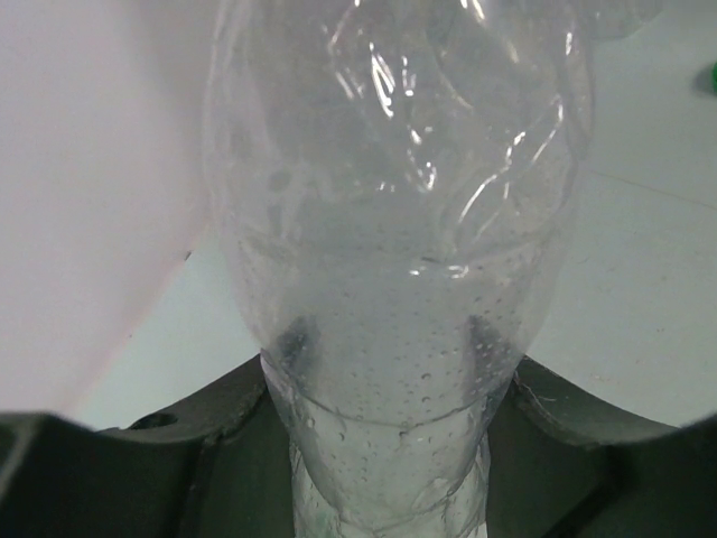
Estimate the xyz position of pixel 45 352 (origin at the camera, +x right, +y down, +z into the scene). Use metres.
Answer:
(-0.399, 0.107, 0.653)

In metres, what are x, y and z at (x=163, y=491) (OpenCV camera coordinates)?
(-0.021, 0.024, 0.054)

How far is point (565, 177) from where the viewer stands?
0.346 metres

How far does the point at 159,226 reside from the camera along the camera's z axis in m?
0.653

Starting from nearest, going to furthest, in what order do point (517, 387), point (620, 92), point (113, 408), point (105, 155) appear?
1. point (517, 387)
2. point (620, 92)
3. point (105, 155)
4. point (113, 408)

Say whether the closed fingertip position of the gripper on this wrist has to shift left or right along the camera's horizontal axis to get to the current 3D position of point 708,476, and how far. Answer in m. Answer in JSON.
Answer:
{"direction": "right", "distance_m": 0.016}

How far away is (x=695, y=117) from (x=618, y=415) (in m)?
0.327

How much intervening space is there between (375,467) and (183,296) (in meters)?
0.602

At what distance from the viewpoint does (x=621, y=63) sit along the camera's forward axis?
363 mm

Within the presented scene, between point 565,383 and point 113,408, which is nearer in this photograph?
point 565,383

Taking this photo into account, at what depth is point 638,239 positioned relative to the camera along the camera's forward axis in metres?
0.301

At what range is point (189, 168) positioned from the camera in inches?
25.13

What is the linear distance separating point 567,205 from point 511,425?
11.55 inches

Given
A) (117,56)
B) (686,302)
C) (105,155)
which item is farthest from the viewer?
(105,155)

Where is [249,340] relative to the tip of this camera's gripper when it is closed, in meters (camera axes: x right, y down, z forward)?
(-0.124, 0.056, 0.367)

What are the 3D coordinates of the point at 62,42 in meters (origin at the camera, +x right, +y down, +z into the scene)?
(-0.301, -0.233, 0.520)

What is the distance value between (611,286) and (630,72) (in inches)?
7.06

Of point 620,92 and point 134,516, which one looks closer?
point 134,516

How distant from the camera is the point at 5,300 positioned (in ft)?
1.982

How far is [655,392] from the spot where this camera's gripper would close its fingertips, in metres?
0.202

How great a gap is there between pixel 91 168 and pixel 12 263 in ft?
0.465

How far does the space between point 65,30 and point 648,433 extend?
0.625 meters

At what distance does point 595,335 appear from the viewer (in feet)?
0.966

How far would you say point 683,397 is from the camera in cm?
25.1

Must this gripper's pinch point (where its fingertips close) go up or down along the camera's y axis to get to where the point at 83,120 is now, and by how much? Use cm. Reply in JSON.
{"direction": "up", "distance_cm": 18.2}

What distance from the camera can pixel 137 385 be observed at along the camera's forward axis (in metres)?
0.619

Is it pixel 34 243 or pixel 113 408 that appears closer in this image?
pixel 34 243
